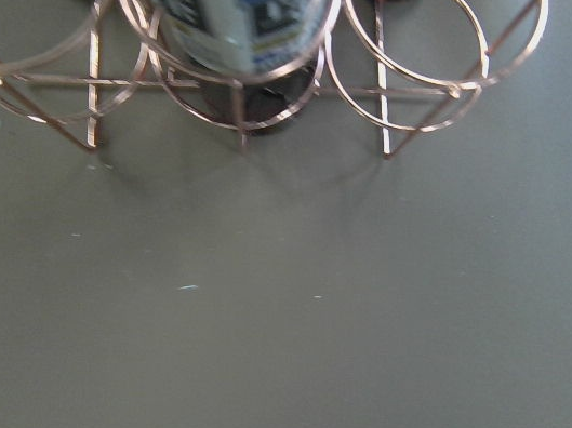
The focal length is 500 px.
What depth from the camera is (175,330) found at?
7.70 inches

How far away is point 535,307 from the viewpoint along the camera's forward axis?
0.204m

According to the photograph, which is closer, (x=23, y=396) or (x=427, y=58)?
(x=23, y=396)

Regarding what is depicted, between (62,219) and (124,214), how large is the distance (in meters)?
0.024

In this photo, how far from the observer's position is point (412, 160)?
0.207 meters

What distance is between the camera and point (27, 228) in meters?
0.197

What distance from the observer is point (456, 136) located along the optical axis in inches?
8.22

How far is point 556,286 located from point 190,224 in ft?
0.499

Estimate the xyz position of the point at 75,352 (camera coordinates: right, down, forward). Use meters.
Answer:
(-0.080, 0.053, 0.193)

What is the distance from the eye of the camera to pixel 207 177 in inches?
7.96

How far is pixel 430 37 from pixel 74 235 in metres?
0.167

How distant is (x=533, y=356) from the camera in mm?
202

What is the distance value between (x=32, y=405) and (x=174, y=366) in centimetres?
5.4

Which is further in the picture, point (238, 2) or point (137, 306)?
point (137, 306)

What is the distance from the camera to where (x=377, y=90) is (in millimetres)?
207

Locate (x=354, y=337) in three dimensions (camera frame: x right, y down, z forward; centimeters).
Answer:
(2.7, 4.9, 19.8)

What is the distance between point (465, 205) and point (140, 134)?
0.444 ft

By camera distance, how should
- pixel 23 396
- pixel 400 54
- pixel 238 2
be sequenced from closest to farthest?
1. pixel 238 2
2. pixel 23 396
3. pixel 400 54

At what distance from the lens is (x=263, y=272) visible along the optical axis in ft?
0.654

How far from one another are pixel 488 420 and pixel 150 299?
14.2 cm

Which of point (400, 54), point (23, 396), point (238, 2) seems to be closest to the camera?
point (238, 2)

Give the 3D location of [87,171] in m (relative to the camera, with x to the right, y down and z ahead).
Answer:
(-0.078, -0.017, 0.200)
